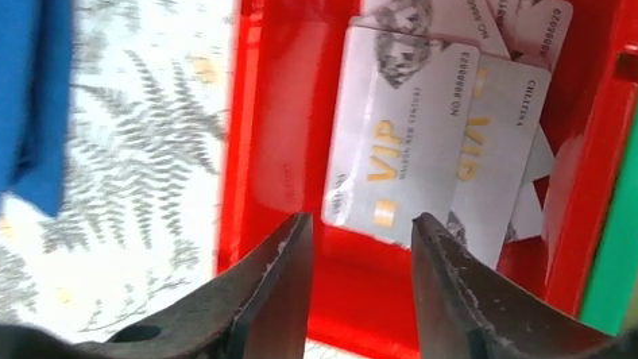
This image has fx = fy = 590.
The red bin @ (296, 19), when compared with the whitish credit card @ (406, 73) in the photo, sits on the left.
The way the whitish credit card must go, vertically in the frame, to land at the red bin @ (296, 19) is up.
